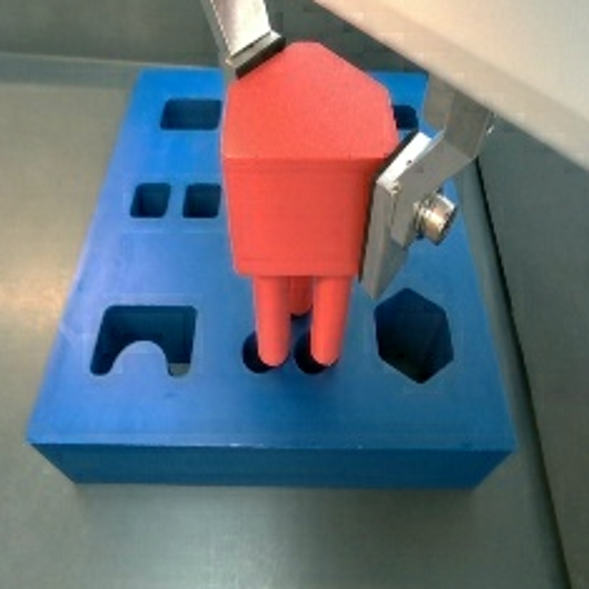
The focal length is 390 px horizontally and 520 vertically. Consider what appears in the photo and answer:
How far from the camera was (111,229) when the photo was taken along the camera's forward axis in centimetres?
23.5

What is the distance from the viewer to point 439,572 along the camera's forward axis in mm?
199

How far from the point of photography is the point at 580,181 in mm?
253

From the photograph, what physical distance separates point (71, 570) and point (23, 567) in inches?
0.96

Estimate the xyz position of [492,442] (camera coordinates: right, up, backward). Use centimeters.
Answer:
(9.3, -5.2, -18.3)

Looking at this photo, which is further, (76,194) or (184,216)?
(76,194)

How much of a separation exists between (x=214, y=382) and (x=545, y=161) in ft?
0.846

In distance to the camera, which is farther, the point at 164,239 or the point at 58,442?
the point at 164,239

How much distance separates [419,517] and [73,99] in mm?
396

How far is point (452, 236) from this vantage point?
9.38 inches

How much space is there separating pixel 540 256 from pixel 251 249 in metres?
0.221

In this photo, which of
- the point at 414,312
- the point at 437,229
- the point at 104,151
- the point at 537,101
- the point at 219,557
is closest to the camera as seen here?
the point at 537,101

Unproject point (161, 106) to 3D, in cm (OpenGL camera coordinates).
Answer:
(-9.8, 10.5, -28.8)

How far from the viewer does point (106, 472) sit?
20.4 cm

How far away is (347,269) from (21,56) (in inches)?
17.32

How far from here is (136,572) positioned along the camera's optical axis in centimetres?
19.8

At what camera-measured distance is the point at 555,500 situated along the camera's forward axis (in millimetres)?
211

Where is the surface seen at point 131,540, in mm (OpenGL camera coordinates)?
(-86, -97, -205)

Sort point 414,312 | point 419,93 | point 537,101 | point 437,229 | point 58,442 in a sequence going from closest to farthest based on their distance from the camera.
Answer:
point 537,101
point 437,229
point 58,442
point 414,312
point 419,93

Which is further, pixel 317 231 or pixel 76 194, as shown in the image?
pixel 76 194

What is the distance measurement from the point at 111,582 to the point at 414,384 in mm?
170

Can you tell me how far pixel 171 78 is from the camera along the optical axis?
30.4 centimetres

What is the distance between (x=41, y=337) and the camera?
0.257 meters
